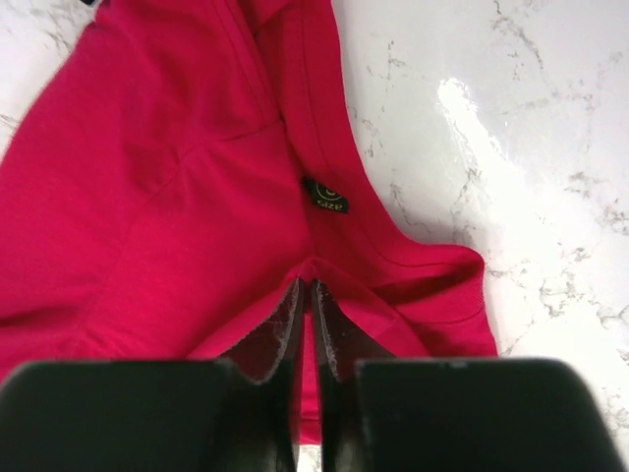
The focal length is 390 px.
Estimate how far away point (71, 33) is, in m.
0.162
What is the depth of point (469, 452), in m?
0.032
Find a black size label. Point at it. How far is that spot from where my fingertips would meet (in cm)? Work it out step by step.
Where the fingertips would meet: at (307, 290), depth ≈ 14.9 cm
Black size label: at (324, 197), depth ≈ 16.4 cm
Forward = object depth − fingertip depth = 16.4 − 14.9 = 1.5 cm
Right of the fingertips ≈ 0.7 cm
Down from the fingertips ≈ -3.8 cm
Total distance = √(forward² + right² + down²) = √(1.5² + 0.7² + (-3.8)²) = 4.1 cm
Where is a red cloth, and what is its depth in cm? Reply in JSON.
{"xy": [160, 220], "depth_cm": 18.5}
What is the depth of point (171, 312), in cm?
21.7
